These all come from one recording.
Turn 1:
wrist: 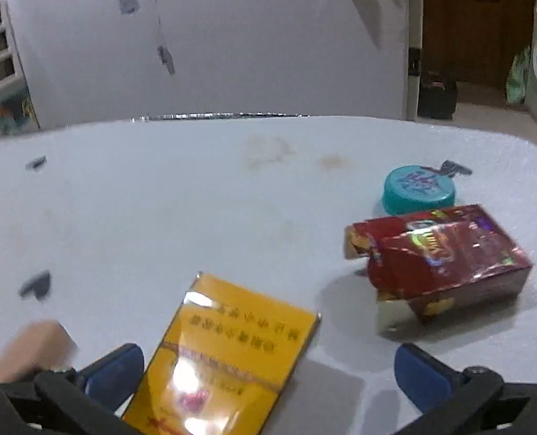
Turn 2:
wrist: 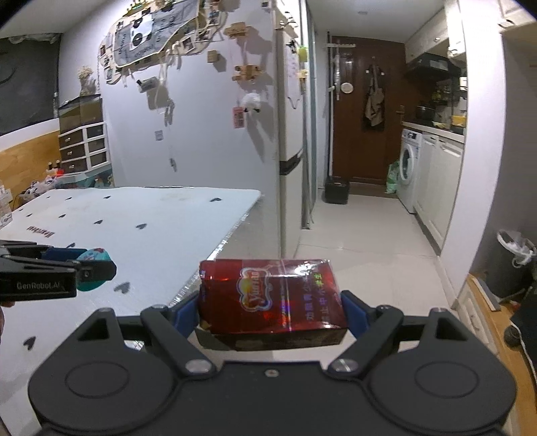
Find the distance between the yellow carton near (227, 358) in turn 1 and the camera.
13.4 cm.
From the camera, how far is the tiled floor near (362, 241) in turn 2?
188.1 cm.
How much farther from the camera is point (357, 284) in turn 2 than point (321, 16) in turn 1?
65.8 cm.
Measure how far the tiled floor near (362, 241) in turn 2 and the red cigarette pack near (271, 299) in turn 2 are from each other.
189.0 cm.
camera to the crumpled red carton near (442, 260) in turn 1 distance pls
16.6 cm.
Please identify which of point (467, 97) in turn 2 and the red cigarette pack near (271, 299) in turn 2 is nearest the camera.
The red cigarette pack near (271, 299) in turn 2.
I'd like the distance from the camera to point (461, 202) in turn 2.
118.8 cm.
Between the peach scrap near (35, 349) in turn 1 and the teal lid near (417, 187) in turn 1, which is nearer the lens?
The peach scrap.
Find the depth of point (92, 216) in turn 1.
28.2 cm.
